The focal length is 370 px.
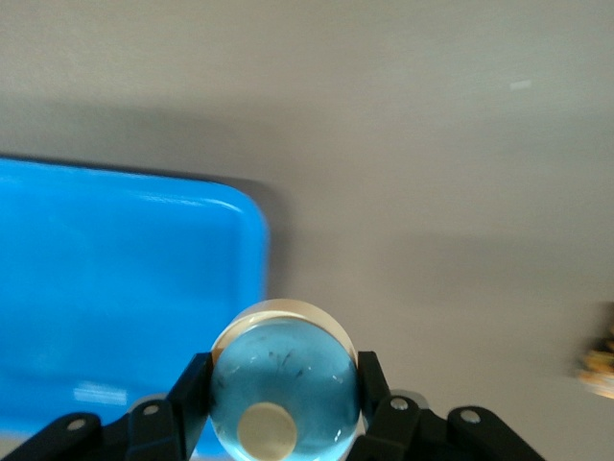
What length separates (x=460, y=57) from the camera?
10.07 inches

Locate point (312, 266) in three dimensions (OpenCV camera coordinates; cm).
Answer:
(0.2, 2.9, 31.3)

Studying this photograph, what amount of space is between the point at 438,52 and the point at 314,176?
12.3 centimetres

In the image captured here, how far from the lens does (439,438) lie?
4.06 inches

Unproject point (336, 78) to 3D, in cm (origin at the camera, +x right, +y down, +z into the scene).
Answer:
(1.9, -11.0, 26.4)

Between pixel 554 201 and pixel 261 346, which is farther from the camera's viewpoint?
pixel 554 201

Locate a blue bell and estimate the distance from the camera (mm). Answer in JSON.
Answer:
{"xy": [284, 384], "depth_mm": 124}

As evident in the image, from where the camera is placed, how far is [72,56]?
0.268m

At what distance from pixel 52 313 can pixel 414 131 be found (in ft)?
1.164

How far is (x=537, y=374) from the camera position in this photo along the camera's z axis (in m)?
0.337

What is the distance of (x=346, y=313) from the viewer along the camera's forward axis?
0.327 m

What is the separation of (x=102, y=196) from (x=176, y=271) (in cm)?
8.4

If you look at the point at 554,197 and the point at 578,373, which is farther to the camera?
the point at 578,373

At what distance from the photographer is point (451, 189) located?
0.287 m

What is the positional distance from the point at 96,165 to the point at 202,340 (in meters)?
0.174

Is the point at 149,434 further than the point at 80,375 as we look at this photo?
No

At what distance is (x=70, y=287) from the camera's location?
1.079ft

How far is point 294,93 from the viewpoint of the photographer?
26.9 cm
